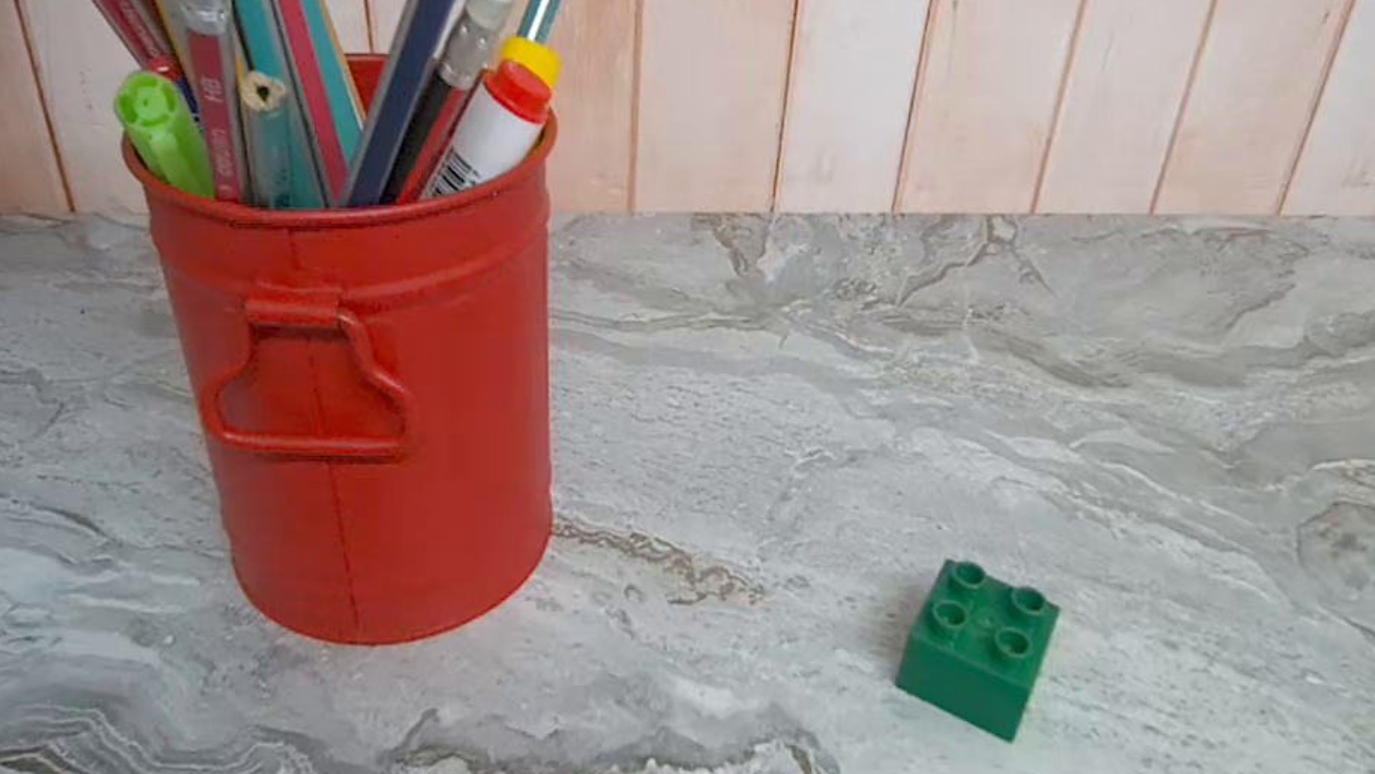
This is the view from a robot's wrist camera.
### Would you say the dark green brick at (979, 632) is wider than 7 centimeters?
no

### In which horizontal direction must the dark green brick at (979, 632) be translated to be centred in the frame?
left

